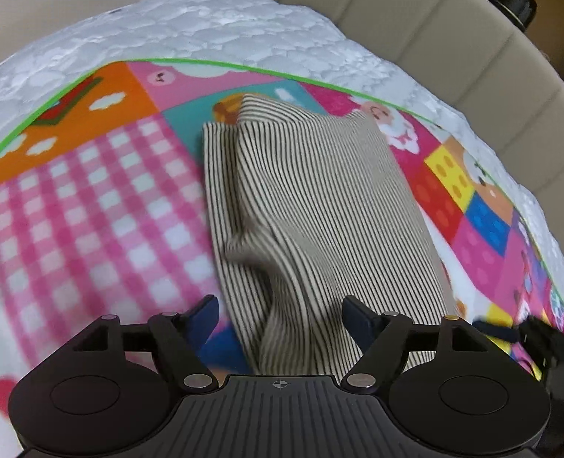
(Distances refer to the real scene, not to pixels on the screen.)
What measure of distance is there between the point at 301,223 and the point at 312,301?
2.08 inches

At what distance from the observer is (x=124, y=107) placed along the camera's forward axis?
0.718 ft

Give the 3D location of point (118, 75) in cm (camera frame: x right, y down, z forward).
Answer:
(-18.1, -17.2, 23.3)

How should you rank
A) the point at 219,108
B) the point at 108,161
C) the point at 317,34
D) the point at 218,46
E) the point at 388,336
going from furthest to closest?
the point at 317,34 > the point at 218,46 > the point at 219,108 > the point at 108,161 > the point at 388,336

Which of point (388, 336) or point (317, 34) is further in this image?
point (317, 34)

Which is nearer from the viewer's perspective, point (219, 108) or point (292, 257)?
point (292, 257)

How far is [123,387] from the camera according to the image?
52 mm

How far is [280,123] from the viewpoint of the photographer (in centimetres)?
20.2

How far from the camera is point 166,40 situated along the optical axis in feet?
1.031

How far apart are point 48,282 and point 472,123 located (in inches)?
33.25

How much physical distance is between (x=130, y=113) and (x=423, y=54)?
2.181 ft

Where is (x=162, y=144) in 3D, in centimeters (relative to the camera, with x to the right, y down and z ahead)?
(-10.3, -7.3, 21.6)

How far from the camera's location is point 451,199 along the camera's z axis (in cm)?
33.8

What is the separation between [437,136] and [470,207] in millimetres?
142

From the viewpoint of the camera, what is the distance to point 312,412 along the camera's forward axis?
5.1 centimetres

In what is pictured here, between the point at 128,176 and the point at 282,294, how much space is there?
148 millimetres

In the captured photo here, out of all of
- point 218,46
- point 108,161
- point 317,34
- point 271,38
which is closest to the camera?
point 108,161

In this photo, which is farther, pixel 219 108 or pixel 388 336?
pixel 219 108

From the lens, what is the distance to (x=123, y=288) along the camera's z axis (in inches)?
6.05

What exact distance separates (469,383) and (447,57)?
0.733 meters

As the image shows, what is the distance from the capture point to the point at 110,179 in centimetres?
18.5

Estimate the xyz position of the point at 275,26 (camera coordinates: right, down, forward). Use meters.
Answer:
(-0.011, -0.409, 0.450)

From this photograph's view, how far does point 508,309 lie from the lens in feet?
0.855
